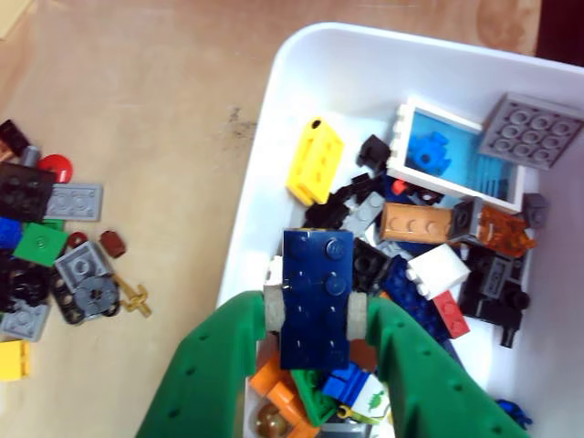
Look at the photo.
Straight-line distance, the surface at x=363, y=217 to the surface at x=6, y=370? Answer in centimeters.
About 17.4 centimeters.

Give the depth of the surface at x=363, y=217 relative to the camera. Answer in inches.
About 5.6 inches.

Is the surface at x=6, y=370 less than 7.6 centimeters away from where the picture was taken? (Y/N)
N.

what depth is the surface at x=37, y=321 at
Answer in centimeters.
About 14.3 centimeters.

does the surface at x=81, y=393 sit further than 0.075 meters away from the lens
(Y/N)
Y.

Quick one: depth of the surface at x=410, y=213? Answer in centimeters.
About 13.8 centimeters.

